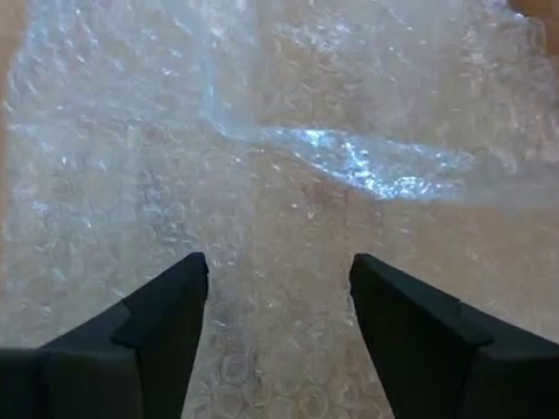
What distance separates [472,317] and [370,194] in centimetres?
8.7

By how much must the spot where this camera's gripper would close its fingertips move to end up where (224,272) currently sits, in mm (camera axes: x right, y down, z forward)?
(-24, 4, 28)

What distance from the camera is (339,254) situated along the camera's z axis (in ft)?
0.47

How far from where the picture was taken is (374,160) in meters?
0.16

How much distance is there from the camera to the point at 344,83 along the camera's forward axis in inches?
6.98

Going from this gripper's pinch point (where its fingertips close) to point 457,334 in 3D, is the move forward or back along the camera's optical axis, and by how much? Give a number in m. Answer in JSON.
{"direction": "back", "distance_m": 0.044}

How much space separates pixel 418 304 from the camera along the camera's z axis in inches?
3.00

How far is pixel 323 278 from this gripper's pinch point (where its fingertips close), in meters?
0.03

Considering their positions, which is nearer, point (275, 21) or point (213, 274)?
point (213, 274)

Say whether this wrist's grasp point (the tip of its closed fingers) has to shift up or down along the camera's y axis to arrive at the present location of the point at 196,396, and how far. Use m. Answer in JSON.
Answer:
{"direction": "down", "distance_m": 0.040}

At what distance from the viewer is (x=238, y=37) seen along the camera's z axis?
18.8cm

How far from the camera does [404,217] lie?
0.15m

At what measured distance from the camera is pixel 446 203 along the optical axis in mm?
155

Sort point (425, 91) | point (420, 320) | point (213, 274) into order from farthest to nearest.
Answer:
point (425, 91), point (213, 274), point (420, 320)

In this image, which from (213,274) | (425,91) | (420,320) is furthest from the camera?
(425,91)

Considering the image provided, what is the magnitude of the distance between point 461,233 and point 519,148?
0.05m

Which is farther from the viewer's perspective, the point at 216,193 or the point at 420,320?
the point at 216,193

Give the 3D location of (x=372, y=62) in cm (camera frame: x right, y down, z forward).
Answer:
(4.4, -7.0, 18.2)

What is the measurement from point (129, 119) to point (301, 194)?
3.34 inches

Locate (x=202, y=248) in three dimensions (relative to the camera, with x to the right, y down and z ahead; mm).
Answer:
(-30, 15, 142)

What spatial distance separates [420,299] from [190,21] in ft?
0.59

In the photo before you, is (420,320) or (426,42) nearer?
(420,320)

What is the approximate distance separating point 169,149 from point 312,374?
0.10 metres

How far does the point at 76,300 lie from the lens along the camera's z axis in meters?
0.13

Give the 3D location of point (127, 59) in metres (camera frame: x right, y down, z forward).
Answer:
(-0.075, -0.074, 0.181)

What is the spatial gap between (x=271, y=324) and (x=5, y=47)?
0.19 meters

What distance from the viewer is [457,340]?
2.53 inches
